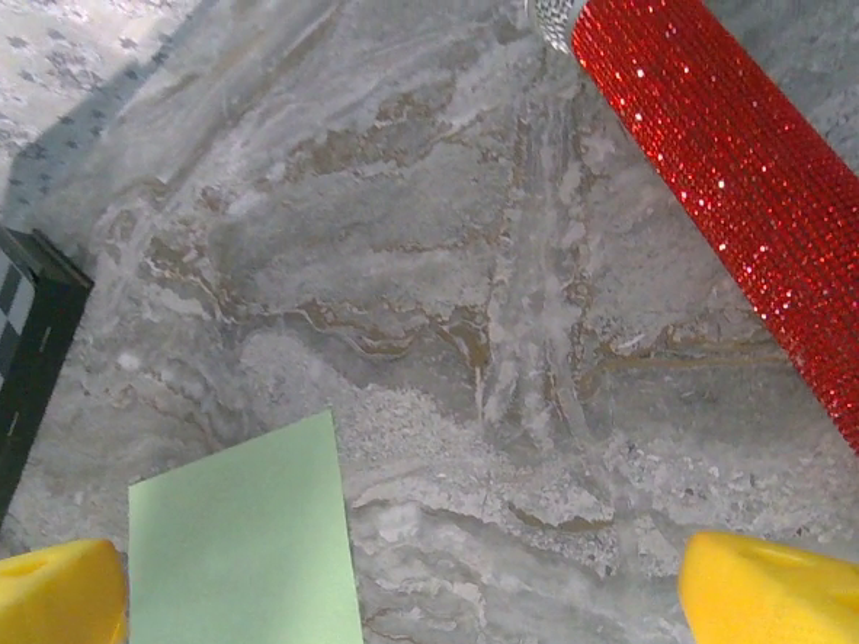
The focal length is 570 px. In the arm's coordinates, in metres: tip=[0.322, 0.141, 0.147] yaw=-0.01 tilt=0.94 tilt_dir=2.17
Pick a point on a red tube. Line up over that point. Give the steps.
Red tube: pixel (744, 189)
Going straight down, the gripper lands at: (641, 533)
Gap right in the image ≈ 0.052 m
Gap up in the image ≈ 0.093 m
Image right, in the arm's axes = (cos(yaw), sin(yaw)) = (cos(-0.01), sin(-0.01)) = (1.000, -0.010)
Image up, in the arm's axes = (-sin(yaw), cos(yaw)) = (0.010, 1.000)
Move = gap right · image right + gap up · image up = 0.052 · (1.000, -0.010) + 0.093 · (0.010, 1.000) = (0.053, 0.092) m
Target = tip + move = (0.322, 0.141) + (0.053, 0.092) = (0.375, 0.233) m
Distance to move = √(0.053² + 0.092²) = 0.106 m
Lined up to begin with (within 0.02 m)? 0.106 ≥ 0.02, so no
